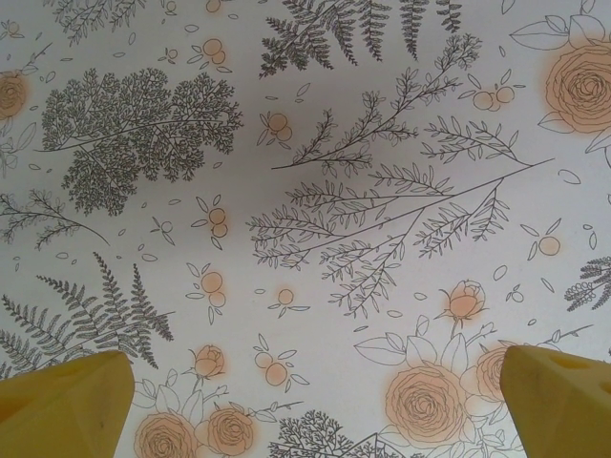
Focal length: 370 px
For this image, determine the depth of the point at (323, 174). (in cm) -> 19.7 centimeters
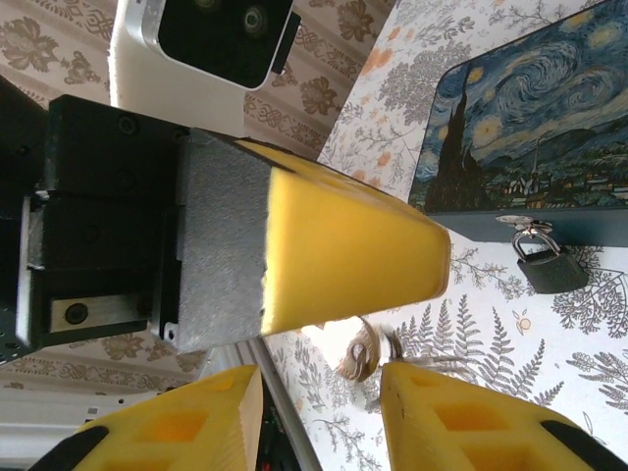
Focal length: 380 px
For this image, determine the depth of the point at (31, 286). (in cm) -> 9.8 centimeters
